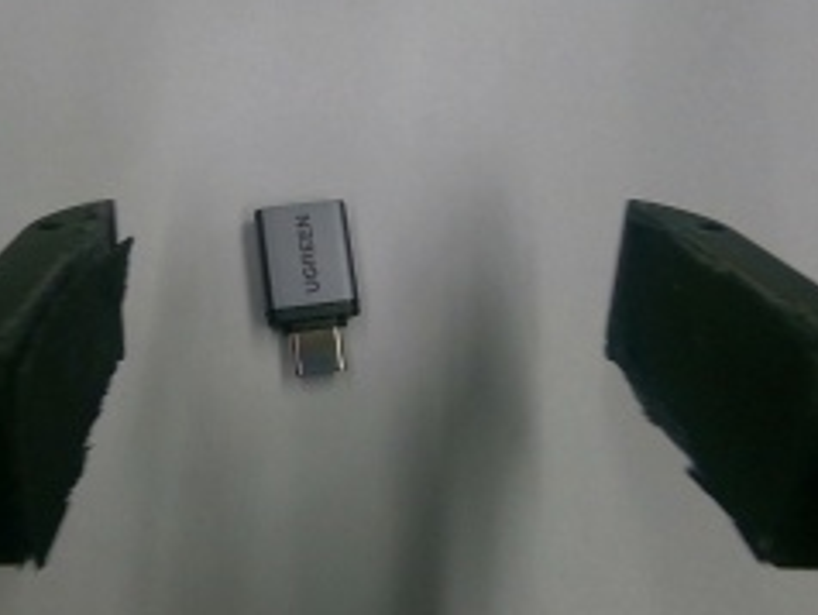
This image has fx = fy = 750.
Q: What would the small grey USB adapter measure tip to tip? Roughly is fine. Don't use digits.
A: three centimetres
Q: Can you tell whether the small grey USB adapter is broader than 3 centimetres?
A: no
